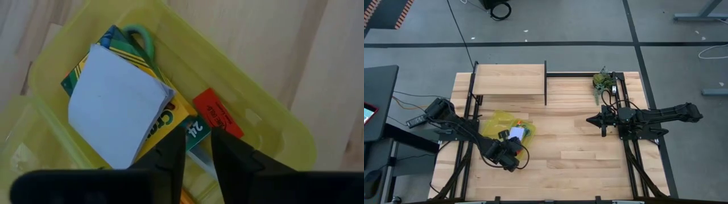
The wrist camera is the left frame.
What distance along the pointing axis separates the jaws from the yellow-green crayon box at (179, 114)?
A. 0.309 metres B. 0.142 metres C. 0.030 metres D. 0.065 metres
C
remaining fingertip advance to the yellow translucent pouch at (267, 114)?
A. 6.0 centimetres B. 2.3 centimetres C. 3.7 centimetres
A
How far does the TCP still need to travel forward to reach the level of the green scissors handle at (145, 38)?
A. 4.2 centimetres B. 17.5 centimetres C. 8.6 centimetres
C
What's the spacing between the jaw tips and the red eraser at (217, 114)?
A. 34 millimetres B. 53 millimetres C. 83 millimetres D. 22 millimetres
B
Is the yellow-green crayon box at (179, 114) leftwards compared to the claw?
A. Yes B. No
A
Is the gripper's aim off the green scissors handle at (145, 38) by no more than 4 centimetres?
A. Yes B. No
B
